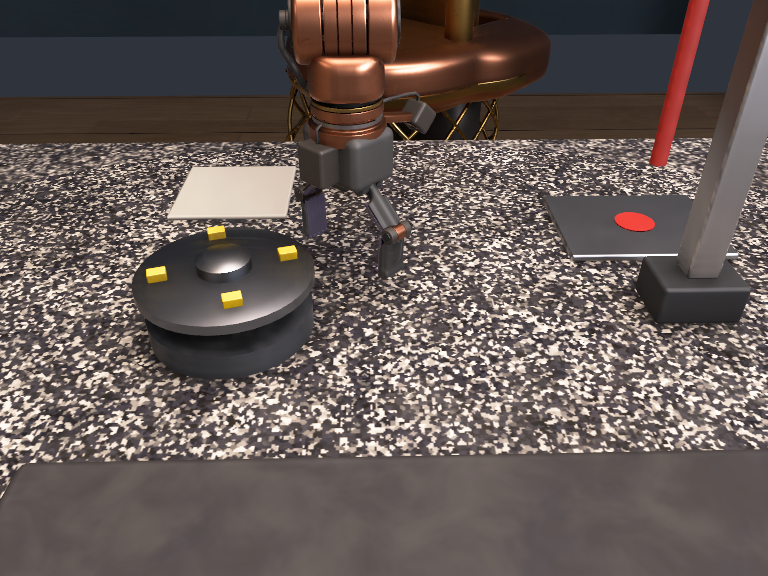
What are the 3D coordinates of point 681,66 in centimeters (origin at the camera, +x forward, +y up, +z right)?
(62.9, 21.1, 28.3)

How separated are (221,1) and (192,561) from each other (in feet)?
16.690

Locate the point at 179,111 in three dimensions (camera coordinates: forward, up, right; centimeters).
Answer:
(364.1, 97.2, -112.6)

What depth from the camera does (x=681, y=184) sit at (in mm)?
856

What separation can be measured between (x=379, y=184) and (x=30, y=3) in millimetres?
5299

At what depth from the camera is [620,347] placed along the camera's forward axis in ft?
1.923

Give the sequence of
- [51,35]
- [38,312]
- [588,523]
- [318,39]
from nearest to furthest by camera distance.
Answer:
[588,523], [318,39], [38,312], [51,35]

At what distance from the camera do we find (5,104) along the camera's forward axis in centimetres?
372.9

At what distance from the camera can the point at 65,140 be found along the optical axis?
3.299m

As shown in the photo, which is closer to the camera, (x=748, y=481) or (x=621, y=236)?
(x=748, y=481)

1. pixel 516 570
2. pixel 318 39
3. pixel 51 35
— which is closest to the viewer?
pixel 516 570

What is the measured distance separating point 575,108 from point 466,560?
364.1cm

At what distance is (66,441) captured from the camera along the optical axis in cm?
49.5

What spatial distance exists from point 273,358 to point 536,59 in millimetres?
937

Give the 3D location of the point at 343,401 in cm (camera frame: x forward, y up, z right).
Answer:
(53.0, -9.1, -3.2)

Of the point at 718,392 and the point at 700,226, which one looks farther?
the point at 700,226

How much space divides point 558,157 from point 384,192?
0.267 meters

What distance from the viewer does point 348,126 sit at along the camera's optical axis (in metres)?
0.556

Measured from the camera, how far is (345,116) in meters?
0.550

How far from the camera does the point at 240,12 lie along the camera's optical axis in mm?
4873

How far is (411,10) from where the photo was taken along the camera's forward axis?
1.328m

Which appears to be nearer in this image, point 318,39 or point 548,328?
point 318,39

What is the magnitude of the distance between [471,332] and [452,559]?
244 mm
